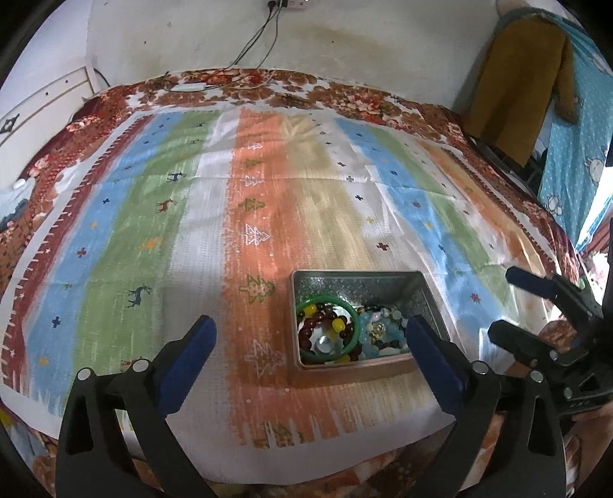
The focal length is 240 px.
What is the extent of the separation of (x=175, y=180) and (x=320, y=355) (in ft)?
1.20

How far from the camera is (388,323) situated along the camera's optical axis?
255 millimetres

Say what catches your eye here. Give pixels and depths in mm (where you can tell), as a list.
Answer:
- round green bangle (356, 326)
- rectangular silver metal tin (417, 286): 237 mm
- striped multicoloured cloth (269, 215): 348 mm

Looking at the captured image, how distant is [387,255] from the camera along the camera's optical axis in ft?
1.12

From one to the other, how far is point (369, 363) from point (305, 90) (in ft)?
3.28

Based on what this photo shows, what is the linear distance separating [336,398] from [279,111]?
0.77m

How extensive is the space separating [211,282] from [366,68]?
3.967 feet

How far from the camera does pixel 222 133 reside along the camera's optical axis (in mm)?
498

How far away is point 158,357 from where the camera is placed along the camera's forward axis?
0.227 feet

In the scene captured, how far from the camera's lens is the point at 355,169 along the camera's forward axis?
48.9cm

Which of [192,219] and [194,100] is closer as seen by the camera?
[192,219]

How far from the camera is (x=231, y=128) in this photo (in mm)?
519

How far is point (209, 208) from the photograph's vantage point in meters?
0.33

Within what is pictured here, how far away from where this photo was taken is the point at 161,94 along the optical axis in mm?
628

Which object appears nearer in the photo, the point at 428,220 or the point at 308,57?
the point at 428,220

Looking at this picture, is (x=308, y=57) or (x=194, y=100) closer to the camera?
(x=194, y=100)

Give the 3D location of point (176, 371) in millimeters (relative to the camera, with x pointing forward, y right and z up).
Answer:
(67, -48, -42)

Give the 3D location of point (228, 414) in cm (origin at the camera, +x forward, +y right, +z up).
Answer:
(16.2, -7.2, -14.1)
